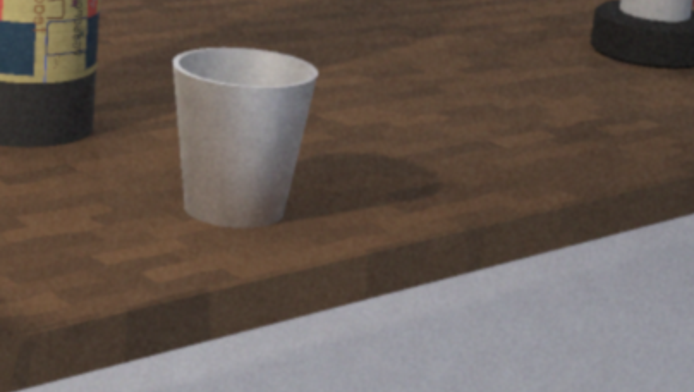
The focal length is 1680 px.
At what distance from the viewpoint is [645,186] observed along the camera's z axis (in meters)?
1.04

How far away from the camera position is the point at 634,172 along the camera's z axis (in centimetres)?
106.6

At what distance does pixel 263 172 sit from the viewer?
895 mm

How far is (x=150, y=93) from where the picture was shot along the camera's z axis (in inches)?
44.41

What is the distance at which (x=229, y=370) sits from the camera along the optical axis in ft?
7.76

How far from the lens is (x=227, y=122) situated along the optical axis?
0.88 meters

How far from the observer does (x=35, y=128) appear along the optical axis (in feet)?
3.27

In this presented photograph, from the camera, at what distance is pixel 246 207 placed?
0.90 m
